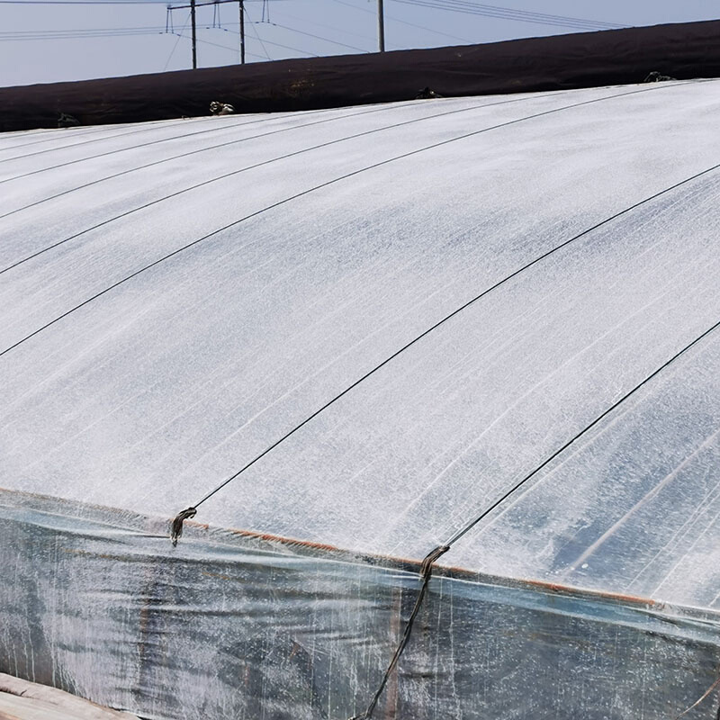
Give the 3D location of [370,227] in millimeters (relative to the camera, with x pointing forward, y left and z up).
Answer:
(4238, -46, 591)

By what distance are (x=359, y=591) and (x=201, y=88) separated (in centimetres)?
680

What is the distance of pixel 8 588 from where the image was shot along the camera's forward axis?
309 centimetres

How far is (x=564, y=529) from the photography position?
2.37 metres

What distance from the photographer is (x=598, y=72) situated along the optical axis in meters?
6.98

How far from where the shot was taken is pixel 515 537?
238cm

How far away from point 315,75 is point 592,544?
634 cm

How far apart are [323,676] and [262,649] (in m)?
0.19

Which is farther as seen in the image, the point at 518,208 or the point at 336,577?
the point at 518,208

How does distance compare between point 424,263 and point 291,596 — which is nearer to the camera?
point 291,596

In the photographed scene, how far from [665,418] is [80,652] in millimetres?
1898

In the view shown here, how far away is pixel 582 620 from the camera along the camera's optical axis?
7.11 feet

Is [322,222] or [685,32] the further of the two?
[685,32]

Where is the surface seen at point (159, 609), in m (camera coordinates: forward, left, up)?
(2.81, 0.59, -0.74)

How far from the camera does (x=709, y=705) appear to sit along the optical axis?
6.72 feet

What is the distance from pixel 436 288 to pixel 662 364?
39.5 inches

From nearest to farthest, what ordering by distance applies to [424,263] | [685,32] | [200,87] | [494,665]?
[494,665]
[424,263]
[685,32]
[200,87]

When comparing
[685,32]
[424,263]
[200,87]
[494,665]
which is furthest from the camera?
[200,87]

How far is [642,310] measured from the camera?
3199 millimetres

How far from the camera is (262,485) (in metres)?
2.81

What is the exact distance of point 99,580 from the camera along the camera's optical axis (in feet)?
9.56

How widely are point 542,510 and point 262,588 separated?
2.60 ft

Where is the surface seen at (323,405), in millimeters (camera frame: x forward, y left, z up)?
(3100, 119, -148)
